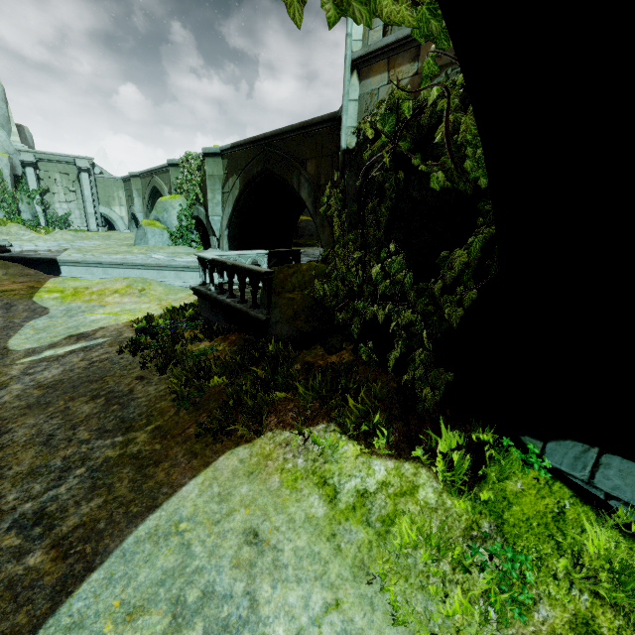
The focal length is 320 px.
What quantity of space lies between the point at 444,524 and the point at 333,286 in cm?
396

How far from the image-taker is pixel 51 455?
4.27m

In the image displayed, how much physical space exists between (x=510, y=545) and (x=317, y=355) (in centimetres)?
335

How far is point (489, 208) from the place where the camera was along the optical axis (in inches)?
132

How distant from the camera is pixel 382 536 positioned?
3139 mm

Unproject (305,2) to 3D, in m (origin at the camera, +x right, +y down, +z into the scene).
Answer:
(-0.07, -1.88, 1.89)

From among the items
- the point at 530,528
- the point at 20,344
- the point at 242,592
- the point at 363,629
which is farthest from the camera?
the point at 20,344

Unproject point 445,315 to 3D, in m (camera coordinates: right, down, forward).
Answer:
(1.55, -0.03, 3.83)

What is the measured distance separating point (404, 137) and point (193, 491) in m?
4.13

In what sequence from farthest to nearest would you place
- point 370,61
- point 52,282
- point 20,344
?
point 52,282 > point 20,344 > point 370,61

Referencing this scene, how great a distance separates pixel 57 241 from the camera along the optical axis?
20.6 m

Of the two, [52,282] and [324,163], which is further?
[52,282]

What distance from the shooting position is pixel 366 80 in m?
5.65

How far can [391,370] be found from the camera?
15.0ft

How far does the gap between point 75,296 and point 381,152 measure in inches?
486

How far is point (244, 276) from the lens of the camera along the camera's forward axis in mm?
7289

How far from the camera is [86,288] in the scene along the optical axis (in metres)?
12.4

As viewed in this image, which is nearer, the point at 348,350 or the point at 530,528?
the point at 530,528

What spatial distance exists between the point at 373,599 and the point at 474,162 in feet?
12.8

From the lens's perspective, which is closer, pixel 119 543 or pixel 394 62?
pixel 119 543

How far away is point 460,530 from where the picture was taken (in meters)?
3.14

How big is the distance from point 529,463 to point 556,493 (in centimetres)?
33

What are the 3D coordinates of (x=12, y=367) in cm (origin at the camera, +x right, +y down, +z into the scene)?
(-676, 111, 704)
